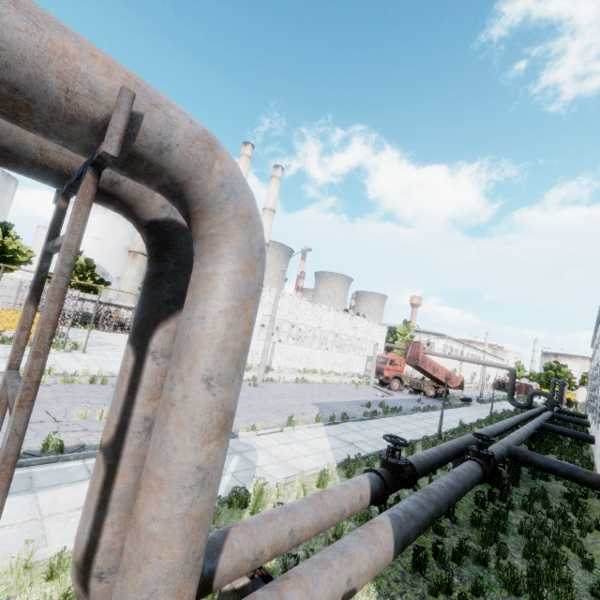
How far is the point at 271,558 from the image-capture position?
4199mm

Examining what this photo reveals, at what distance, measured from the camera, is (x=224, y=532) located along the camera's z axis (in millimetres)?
3963

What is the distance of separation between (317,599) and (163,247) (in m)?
4.18

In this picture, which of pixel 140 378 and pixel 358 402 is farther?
pixel 358 402

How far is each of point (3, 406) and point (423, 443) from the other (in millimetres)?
15510

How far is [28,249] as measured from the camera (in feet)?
116

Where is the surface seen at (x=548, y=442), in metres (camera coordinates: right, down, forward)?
(16.54, 9.44, 19.94)

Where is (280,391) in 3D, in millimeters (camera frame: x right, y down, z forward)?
(-1304, 6203, 20359)

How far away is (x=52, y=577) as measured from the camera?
13.7ft

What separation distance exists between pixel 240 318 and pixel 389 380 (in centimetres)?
3286

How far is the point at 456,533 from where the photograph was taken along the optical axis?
24.3ft

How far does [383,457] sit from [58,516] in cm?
664

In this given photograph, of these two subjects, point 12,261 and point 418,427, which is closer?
point 418,427

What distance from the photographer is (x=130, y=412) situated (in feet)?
9.20

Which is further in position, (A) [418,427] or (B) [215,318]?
(A) [418,427]

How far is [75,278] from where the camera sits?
36.7 metres

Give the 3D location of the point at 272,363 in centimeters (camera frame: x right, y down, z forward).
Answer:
(-278, 637, 3019)

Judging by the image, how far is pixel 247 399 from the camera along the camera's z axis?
53.4ft

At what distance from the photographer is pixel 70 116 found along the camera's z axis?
5.09 ft

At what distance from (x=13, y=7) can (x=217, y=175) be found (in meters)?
1.11

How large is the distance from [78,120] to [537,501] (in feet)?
49.4

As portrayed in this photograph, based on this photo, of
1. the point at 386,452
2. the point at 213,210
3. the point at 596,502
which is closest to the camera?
the point at 213,210

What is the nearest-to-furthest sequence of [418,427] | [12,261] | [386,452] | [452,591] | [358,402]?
[452,591] → [386,452] → [418,427] → [358,402] → [12,261]
